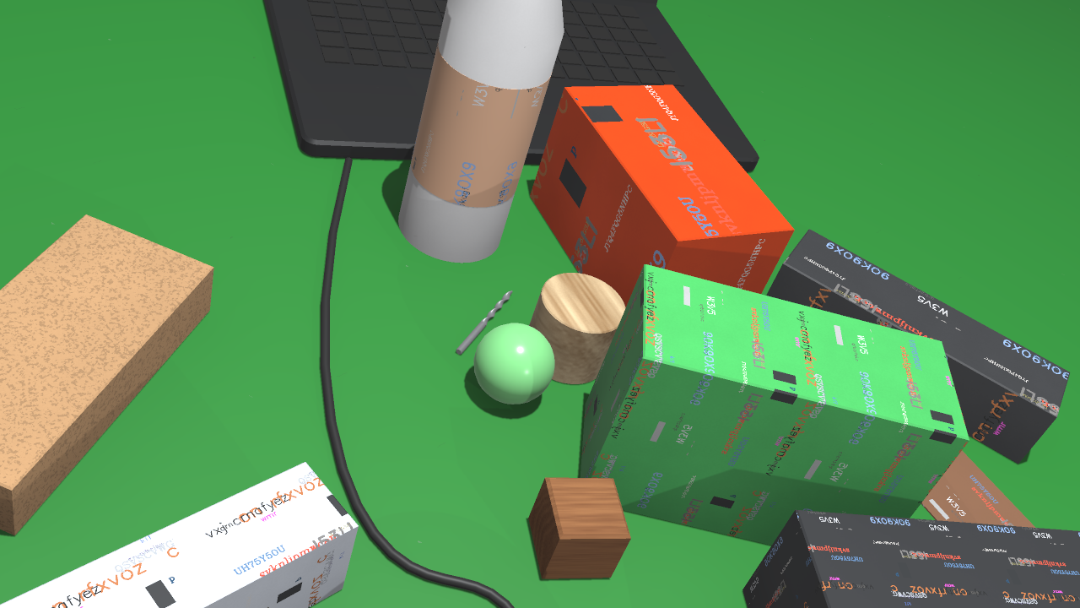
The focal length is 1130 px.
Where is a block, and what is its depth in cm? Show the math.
Location: (578, 528)
Edge pixels: (578, 478), (580, 578)
Span in pixels = sqrt((580 - 578)**2 + (578 - 478)**2) = 100 px
Actual span ~ 4.3 cm
Depth = focal length * actual span / span in pixels = 1130 * 4.3 / 100 = 48.6 cm
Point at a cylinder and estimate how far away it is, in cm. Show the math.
Location: (577, 323)
Edge pixels: (554, 368), (592, 277)
Span in pixels = sqrt((592 - 554)**2 + (368 - 277)**2) = 99 px
Actual span ~ 5.2 cm
Depth = focal length * actual span / span in pixels = 1130 * 5.2 / 99 = 59.4 cm
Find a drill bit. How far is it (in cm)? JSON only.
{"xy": [482, 324], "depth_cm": 59.7}
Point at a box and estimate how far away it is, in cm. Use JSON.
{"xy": [977, 355], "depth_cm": 62.7}
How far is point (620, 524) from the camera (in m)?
0.48
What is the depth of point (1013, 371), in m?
0.62
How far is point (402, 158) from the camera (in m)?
0.69
